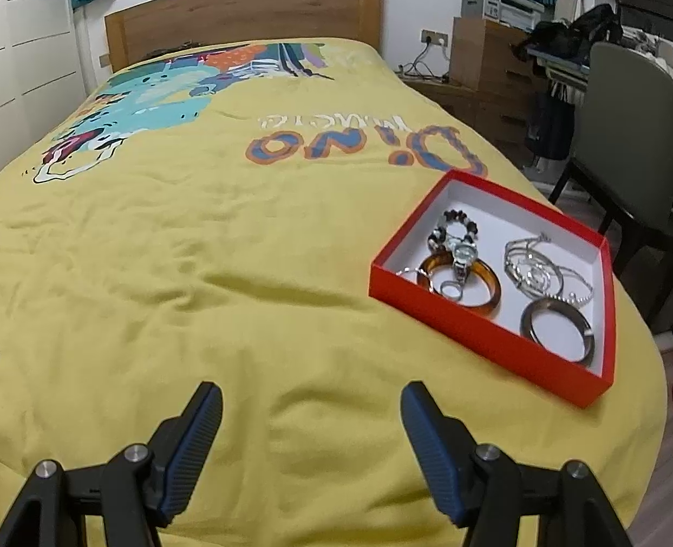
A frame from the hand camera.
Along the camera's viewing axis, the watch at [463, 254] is 0.276 m out.
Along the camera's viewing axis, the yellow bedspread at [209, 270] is 0.268 m out.
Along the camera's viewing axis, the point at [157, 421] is 0.166 m out.
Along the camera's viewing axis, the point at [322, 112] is 0.624 m out.
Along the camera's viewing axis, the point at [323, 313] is 0.243 m out.
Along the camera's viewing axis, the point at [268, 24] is 1.387 m out.
